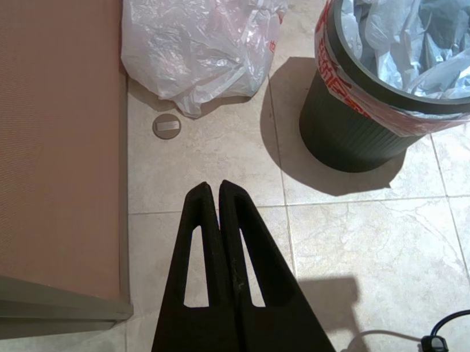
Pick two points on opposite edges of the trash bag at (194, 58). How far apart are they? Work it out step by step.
Real size ≈ 29.1 cm
Endpoints: (121, 58), (272, 58)
Apparent size = 272 - 121 = 151 px
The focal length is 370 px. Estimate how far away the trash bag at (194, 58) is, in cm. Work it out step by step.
Depth = focal length × real size / apparent size = 370 × 29.1 / 151 = 71.3 cm
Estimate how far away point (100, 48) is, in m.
0.595
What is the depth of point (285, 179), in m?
0.712
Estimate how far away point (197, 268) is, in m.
0.708
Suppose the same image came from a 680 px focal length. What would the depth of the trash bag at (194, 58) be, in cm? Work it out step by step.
Depth = focal length × real size / apparent size = 680 × 29.1 / 151 = 131.0 cm
